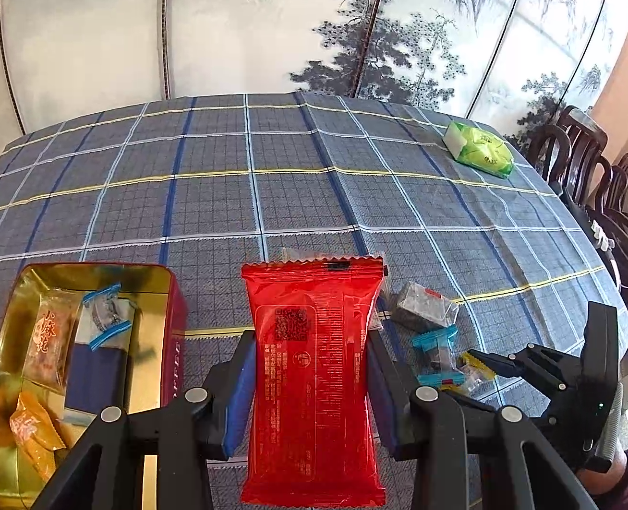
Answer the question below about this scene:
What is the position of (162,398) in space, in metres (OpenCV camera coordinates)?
(-0.096, 0.090, 0.153)

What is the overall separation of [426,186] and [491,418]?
40.9 centimetres

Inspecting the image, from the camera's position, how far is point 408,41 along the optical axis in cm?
62.0

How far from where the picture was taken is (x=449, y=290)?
1.008 feet

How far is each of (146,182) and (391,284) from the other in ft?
1.077

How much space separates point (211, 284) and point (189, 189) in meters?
0.144

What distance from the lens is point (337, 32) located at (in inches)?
22.67

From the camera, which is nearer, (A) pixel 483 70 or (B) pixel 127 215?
(B) pixel 127 215

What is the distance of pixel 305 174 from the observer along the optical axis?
0.388m

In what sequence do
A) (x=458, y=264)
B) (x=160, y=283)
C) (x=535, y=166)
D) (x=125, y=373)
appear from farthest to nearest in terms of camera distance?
(x=535, y=166)
(x=458, y=264)
(x=160, y=283)
(x=125, y=373)

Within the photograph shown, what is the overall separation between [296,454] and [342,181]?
1.124 ft

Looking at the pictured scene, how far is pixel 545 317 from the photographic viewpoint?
1.002ft

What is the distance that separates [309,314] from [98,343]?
0.183 meters

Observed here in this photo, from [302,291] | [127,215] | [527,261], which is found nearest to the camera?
[302,291]

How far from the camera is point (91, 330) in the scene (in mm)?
194

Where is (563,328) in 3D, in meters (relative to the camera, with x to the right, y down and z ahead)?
(0.357, 0.102, 0.300)

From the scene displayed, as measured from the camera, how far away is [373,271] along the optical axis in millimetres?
127

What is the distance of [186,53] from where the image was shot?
0.539 m

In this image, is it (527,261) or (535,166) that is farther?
(535,166)

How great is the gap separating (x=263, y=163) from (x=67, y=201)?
288mm

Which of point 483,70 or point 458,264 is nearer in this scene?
point 458,264

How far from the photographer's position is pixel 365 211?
1.185 ft

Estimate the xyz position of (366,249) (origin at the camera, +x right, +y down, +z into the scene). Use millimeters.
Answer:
(57, -6, 317)
